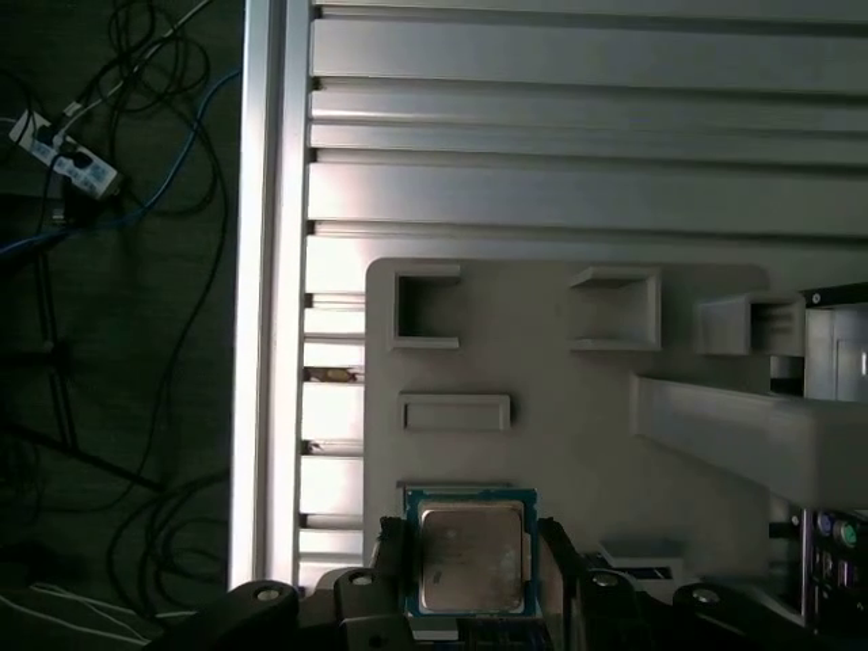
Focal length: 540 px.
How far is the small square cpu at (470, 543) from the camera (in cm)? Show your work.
Real span: about 3.3 cm
Edges: (470, 494), (472, 615)
Span in pixels = sqrt((472 - 470)^2 + (615 - 494)^2) = 121 px
Distance from the camera = focal length * real span / span in pixels = 540 * 3.3 / 121 = 14.7 cm
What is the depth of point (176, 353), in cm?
113.6
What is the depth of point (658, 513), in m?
0.286
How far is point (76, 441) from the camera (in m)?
1.099
